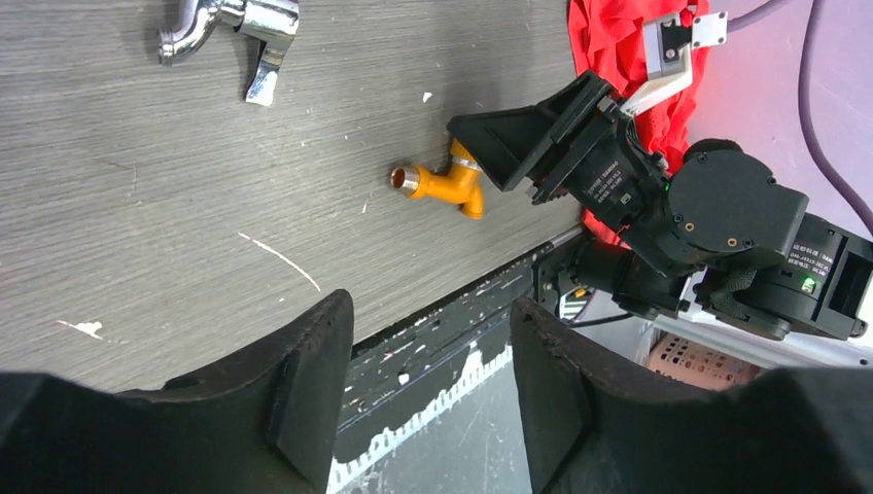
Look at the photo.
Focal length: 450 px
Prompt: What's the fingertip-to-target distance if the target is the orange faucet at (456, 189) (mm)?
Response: 246 millimeters

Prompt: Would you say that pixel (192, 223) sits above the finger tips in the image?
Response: Yes

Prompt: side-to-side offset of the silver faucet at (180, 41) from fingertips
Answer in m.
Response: Left 0.130 meters

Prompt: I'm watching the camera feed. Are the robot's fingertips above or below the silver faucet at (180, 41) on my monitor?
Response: Below

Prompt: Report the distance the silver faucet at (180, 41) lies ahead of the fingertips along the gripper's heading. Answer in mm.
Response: 146 millimeters

